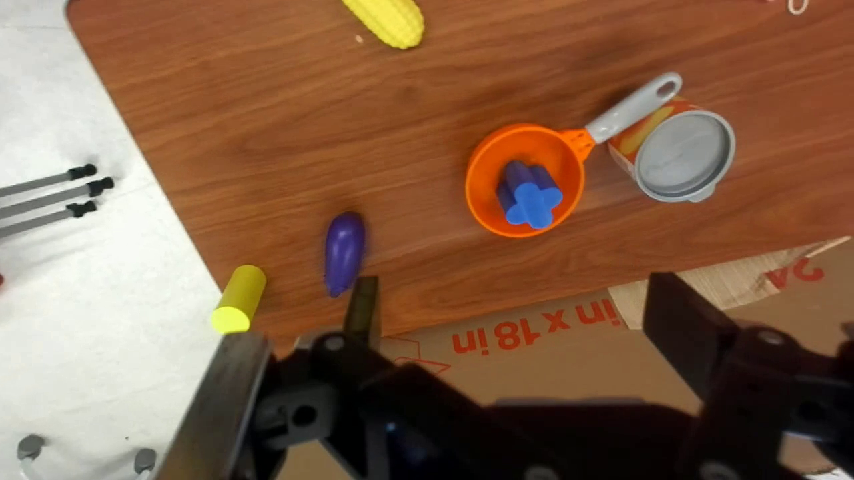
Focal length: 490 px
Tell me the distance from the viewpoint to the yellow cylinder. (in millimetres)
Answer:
Roughly 423 millimeters
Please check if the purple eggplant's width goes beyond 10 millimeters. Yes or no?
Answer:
Yes
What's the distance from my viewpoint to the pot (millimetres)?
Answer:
Roughly 408 millimeters
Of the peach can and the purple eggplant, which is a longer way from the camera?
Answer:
The purple eggplant
